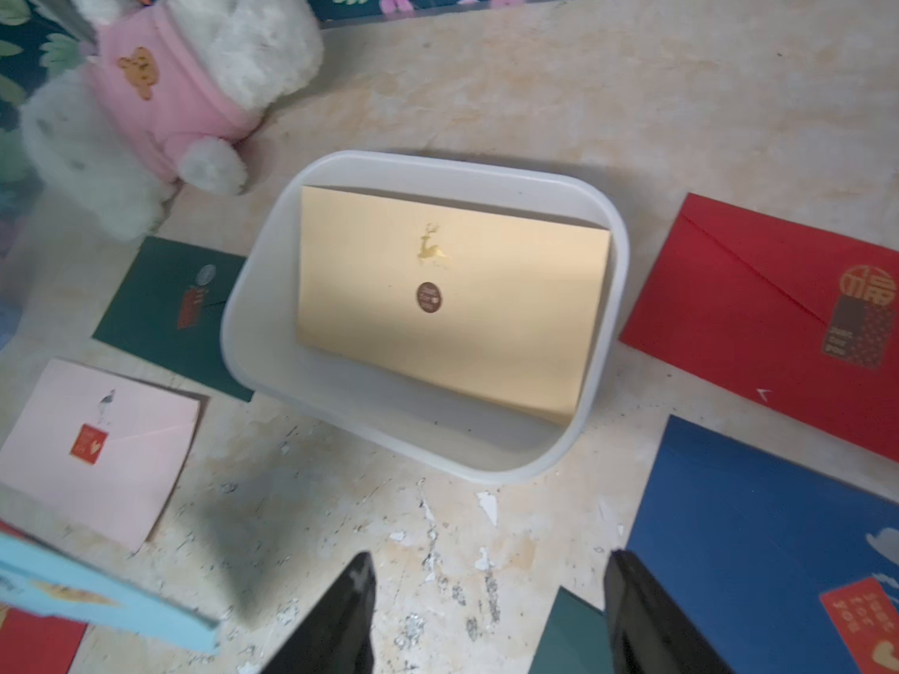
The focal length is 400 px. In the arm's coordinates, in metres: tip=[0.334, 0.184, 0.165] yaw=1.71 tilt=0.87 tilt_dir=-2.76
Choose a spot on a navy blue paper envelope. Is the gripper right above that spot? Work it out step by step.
Navy blue paper envelope: at (751, 536)
Going straight down, the gripper lands at: (554, 538)
Gap right in the image: about 0.101 m
Gap up in the image: about 0.002 m
Image right, in the arm's axes = (cos(yaw), sin(yaw)) = (cos(1.71), sin(1.71)) = (-0.139, 0.990)
Image up, in the arm's axes = (-sin(yaw), cos(yaw)) = (-0.990, -0.139)
Move = gap right * image right + gap up * image up = 0.101 * (-0.139, 0.990) + 0.002 * (-0.990, -0.139) = (-0.016, 0.100) m
New position = tip + move = (0.334, 0.184) + (-0.016, 0.100) = (0.318, 0.284) m
Length of the move = sqrt((-0.016)^2 + 0.100^2) = 0.101 m
Lined up (within 0.02 m)? 0.101 >= 0.02, so no
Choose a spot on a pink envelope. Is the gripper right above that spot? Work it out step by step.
Pink envelope: at (96, 447)
Going straight down, the gripper lands at: (554, 538)
Gap right in the image: about -0.402 m
Gap up in the image: about 0.061 m
Image right, in the arm's axes = (cos(yaw), sin(yaw)) = (cos(1.71), sin(1.71)) = (-0.139, 0.990)
Image up, in the arm's axes = (-sin(yaw), cos(yaw)) = (-0.990, -0.139)
Move = gap right * image right + gap up * image up = -0.402 * (-0.139, 0.990) + 0.061 * (-0.990, -0.139) = (-0.005, -0.406) m
New position = tip + move = (0.334, 0.184) + (-0.005, -0.406) = (0.329, -0.222) m
Length of the move = sqrt((-0.005)^2 + (-0.406)^2) = 0.406 m
Lined up (within 0.02 m)? 0.406 >= 0.02, so no
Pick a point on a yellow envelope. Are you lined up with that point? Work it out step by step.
Yellow envelope: at (453, 296)
Going straight down, the gripper lands at: (554, 538)
Gap right in the image: about -0.056 m
Gap up in the image: about 0.140 m
Image right, in the arm's axes = (cos(yaw), sin(yaw)) = (cos(1.71), sin(1.71)) = (-0.139, 0.990)
Image up, in the arm's axes = (-sin(yaw), cos(yaw)) = (-0.990, -0.139)
Move = gap right * image right + gap up * image up = -0.056 * (-0.139, 0.990) + 0.140 * (-0.990, -0.139) = (-0.131, -0.075) m
New position = tip + move = (0.334, 0.184) + (-0.131, -0.075) = (0.203, 0.109) m
Length of the move = sqrt((-0.131)^2 + (-0.075)^2) = 0.151 m
Lined up (within 0.02 m)? 0.151 >= 0.02, so no
